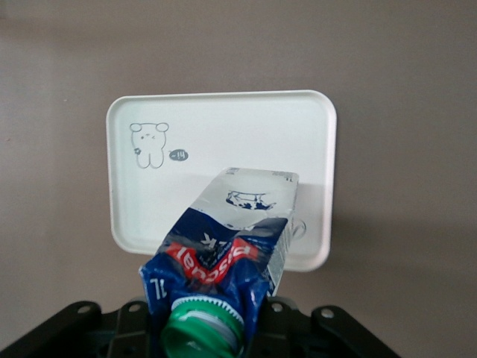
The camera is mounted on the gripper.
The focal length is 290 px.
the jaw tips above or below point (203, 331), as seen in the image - Above.
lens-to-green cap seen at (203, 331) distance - 104 mm.
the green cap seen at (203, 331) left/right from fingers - Left by 3 mm.
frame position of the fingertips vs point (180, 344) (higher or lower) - Higher.
